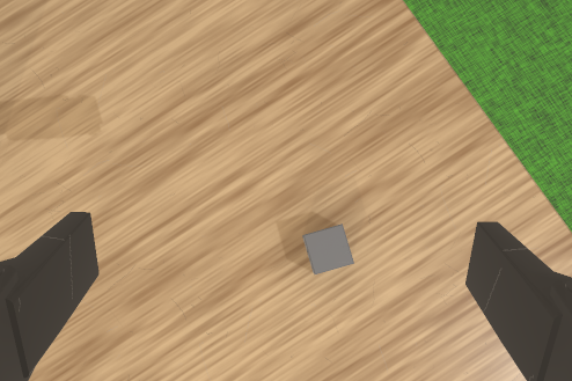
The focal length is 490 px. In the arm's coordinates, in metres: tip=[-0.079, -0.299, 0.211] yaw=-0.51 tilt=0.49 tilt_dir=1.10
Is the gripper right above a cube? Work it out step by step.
Cube: pixel (328, 249)
Where the gripper would land: (288, 245)
Error right in the image ≈ 0.027 m
Error up in the image ≈ -0.002 m
Image right, in the arm's axes = (cos(yaw), sin(yaw)) = (cos(-0.51), sin(-0.51)) = (0.873, -0.488)
Image up, in the arm's axes = (-sin(yaw), cos(yaw)) = (0.488, 0.873)
Move = error right * image right + error up * image up = 0.027 * (0.873, -0.488) + (-0.002) * (0.488, 0.873) = (0.023, -0.015) m
Target = tip + move = (-0.079, -0.299) + (0.023, -0.015) = (-0.056, -0.314) m
Distance to move = sqrt(0.023^2 + (-0.015)^2) = 0.027 m
Lined up (within 0.02 m)? 0.027 >= 0.02, so no
